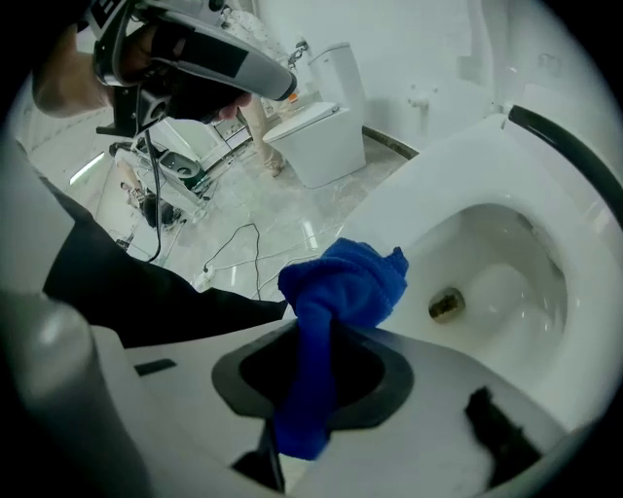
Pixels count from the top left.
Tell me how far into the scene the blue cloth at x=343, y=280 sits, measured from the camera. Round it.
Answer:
10 cm.
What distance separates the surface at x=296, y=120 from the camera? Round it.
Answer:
67 cm.
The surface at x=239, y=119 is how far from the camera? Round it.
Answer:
262 cm.
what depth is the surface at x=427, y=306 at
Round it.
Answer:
30 cm.
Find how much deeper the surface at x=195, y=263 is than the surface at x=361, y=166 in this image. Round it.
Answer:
19 cm.
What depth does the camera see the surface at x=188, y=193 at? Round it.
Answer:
145 cm.
